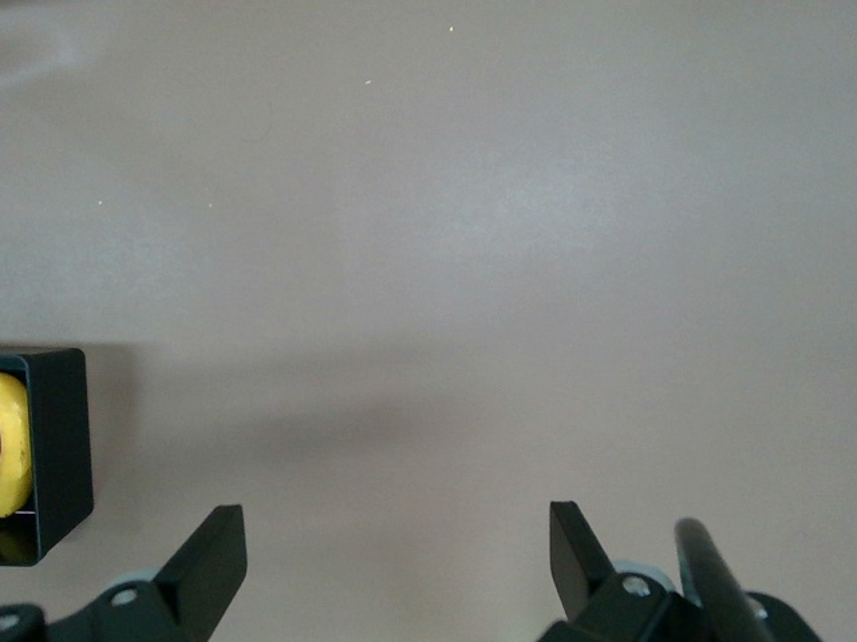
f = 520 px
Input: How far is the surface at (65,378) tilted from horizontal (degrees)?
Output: 88°.
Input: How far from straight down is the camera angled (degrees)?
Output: 6°.
